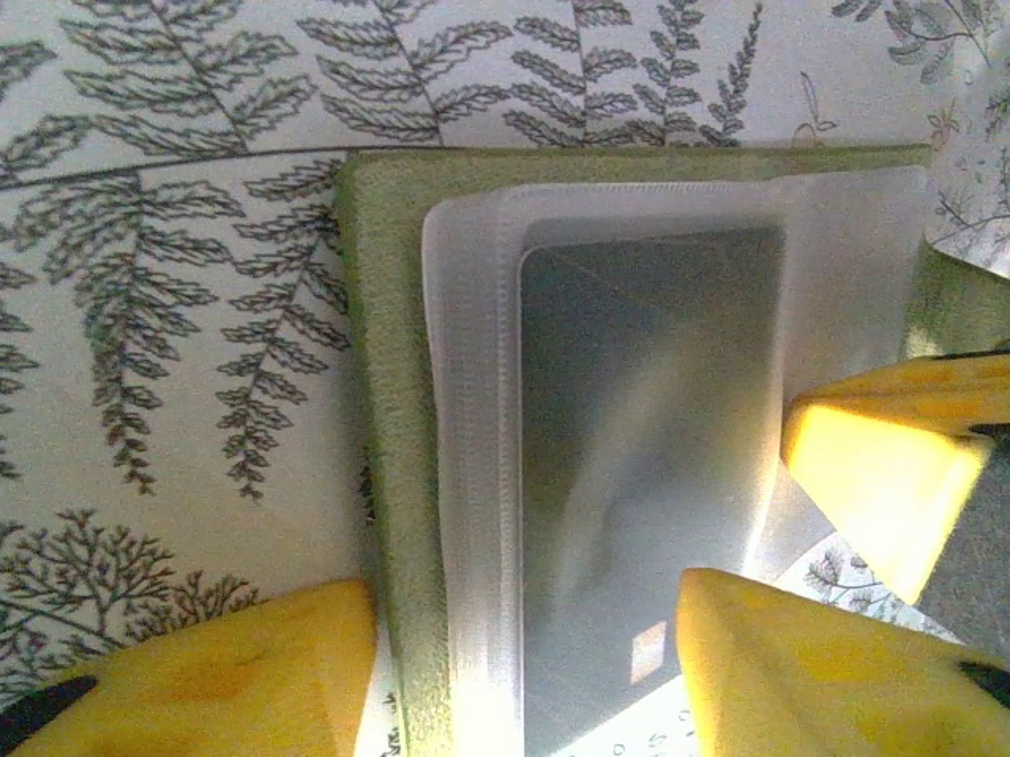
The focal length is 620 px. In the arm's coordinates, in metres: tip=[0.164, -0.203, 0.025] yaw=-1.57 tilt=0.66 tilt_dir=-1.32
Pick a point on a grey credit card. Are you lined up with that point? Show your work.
Grey credit card: pixel (647, 442)
Spot straight below the gripper: (496, 582)
Error right in the image ≈ 0.033 m
Error up in the image ≈ 0.016 m
Image right, in the arm's axes = (cos(yaw), sin(yaw)) = (cos(-1.57), sin(-1.57)) = (0.001, -1.000)
Image up, in the arm's axes = (-sin(yaw), cos(yaw)) = (1.000, 0.001)
Move = error right × image right + error up × image up = 0.033 × (0.001, -1.000) + 0.016 × (1.000, 0.001) = (0.016, -0.033) m
Target = tip + move = (0.164, -0.203) + (0.016, -0.033) = (0.180, -0.236) m
Length of the move = √(0.016² + (-0.033)²) = 0.037 m
Lined up (within 0.02 m)? 0.037 ≥ 0.02, so no
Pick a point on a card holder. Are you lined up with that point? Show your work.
Card holder: pixel (389, 395)
Spot straight below the gripper: (496, 582)
Error right in the image ≈ -0.015 m
Error up in the image ≈ 0.035 m
Image right, in the arm's axes = (cos(yaw), sin(yaw)) = (cos(-1.57), sin(-1.57)) = (0.001, -1.000)
Image up, in the arm's axes = (-sin(yaw), cos(yaw)) = (1.000, 0.001)
Move = error right × image right + error up × image up = -0.015 × (0.001, -1.000) + 0.035 × (1.000, 0.001) = (0.035, 0.015) m
Target = tip + move = (0.164, -0.203) + (0.035, 0.015) = (0.199, -0.188) m
Length of the move = √(0.035² + 0.015²) = 0.038 m
Lined up (within 0.02 m)? 0.038 ≥ 0.02, so no
